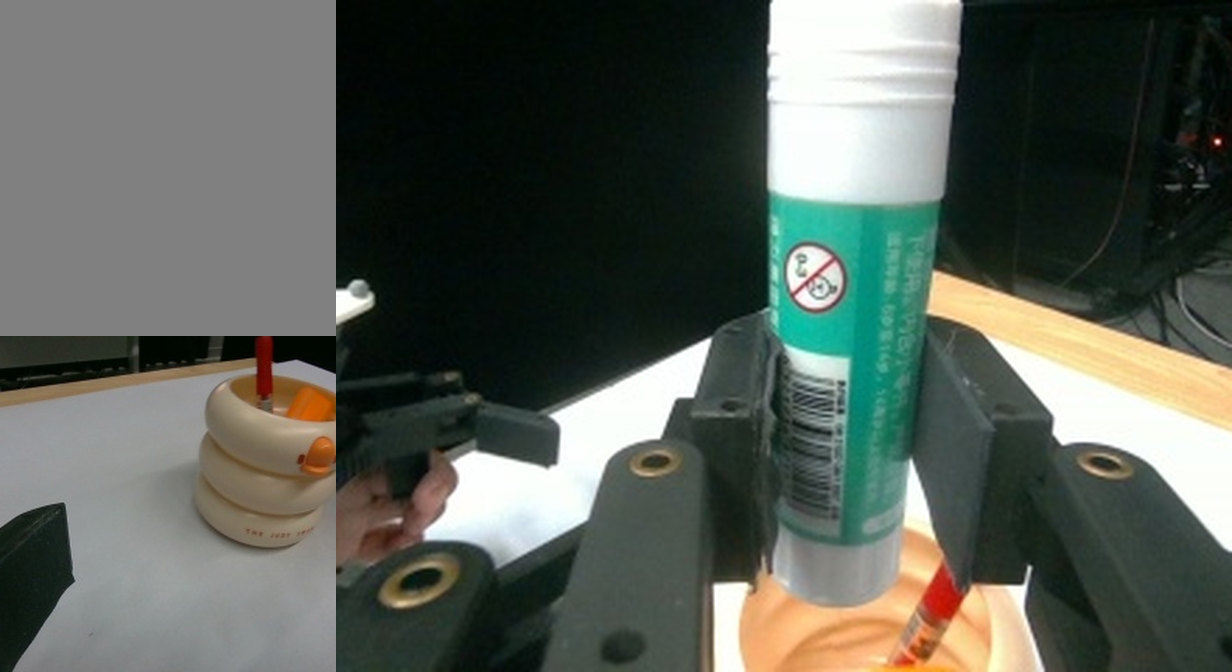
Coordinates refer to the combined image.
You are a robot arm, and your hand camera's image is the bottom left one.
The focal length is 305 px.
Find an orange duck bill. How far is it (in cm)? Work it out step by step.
Position in the image: (319, 454)
Edges: (312, 473), (329, 438)
Apparent span = sqrt((329 - 312)^2 + (473 - 438)^2) = 39 px
Real span ≈ 2.1 cm
Distance = focal length * real span / apparent span = 305 * 2.1 / 39 = 16.4 cm
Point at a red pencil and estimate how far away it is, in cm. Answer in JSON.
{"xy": [265, 370], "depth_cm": 21.5}
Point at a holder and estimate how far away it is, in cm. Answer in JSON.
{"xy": [275, 462], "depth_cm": 17.4}
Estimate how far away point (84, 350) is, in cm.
162.9
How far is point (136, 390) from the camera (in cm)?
43.6
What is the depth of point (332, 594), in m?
0.204
